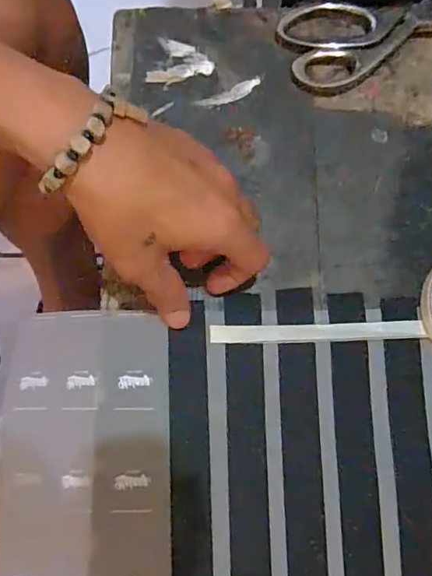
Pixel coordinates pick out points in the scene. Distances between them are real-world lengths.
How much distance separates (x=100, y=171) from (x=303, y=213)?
0.174m

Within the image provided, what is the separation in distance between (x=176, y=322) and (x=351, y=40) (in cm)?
25.0

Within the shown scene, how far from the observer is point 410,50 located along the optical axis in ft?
1.235

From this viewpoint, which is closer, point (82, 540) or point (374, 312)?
point (82, 540)

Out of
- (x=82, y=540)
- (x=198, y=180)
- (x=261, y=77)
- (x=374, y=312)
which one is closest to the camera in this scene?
(x=198, y=180)

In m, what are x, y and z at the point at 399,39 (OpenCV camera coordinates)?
(0.138, -0.186, 0.368)

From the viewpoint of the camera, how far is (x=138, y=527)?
0.980ft

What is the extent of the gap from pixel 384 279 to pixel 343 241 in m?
0.039

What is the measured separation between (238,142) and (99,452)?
0.775ft

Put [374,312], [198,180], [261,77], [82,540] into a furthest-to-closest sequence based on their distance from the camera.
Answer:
[261,77]
[374,312]
[82,540]
[198,180]

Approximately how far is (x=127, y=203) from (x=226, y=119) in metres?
0.160

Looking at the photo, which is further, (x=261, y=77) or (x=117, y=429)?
(x=261, y=77)

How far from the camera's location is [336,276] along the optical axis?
34.6cm

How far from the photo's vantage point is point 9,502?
31.5cm

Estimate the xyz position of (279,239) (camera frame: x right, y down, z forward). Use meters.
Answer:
(0.046, -0.035, 0.350)

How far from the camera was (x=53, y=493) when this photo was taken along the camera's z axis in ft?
1.010

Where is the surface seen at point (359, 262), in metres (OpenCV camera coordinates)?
(0.103, -0.018, 0.349)

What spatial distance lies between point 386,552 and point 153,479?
0.573ft

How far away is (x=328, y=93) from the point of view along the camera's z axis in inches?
14.63

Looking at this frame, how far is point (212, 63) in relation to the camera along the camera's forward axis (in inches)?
14.63

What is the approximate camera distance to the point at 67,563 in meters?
0.296

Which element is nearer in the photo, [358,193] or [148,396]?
[148,396]

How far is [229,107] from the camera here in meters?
0.367
